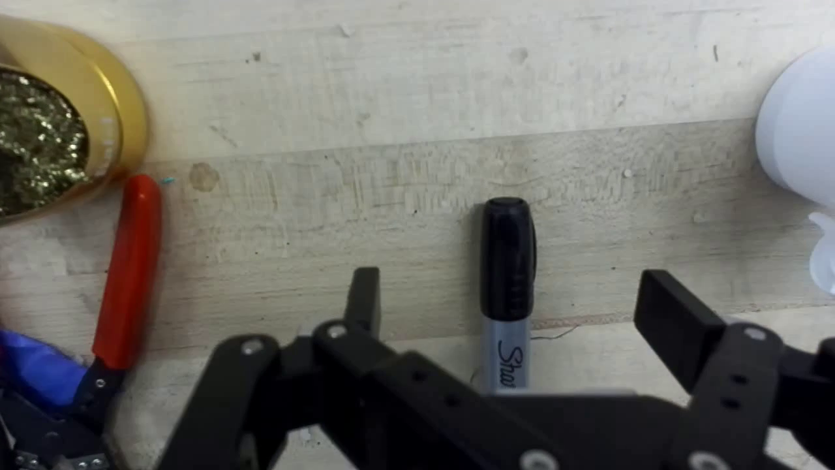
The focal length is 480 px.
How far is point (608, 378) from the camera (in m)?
0.241
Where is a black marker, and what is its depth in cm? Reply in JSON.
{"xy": [507, 281], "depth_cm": 19.7}
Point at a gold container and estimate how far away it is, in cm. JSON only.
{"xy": [127, 117], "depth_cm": 17.5}
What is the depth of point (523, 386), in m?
0.216
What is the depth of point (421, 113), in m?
0.195
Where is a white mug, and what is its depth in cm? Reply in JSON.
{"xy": [803, 134], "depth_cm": 17.8}
